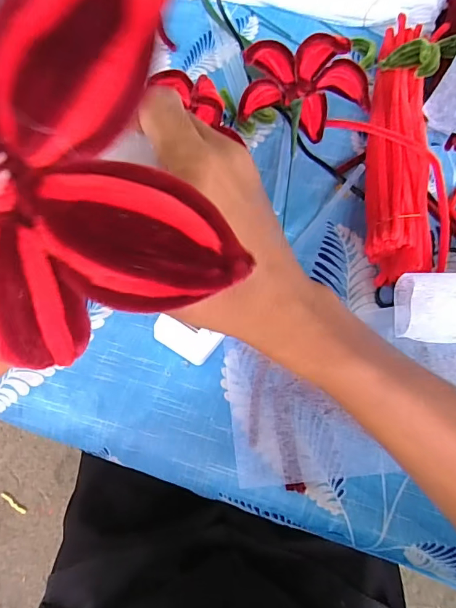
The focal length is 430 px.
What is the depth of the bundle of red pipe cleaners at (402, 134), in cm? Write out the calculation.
Edges: (400, 14), (400, 277)
Actual size ≈ 25.1 cm
Size in pixels = 277 − 14 = 263 px
Depth = focal length × actual size / size in pixels = 430 × 25.1 / 263 = 41.0 cm
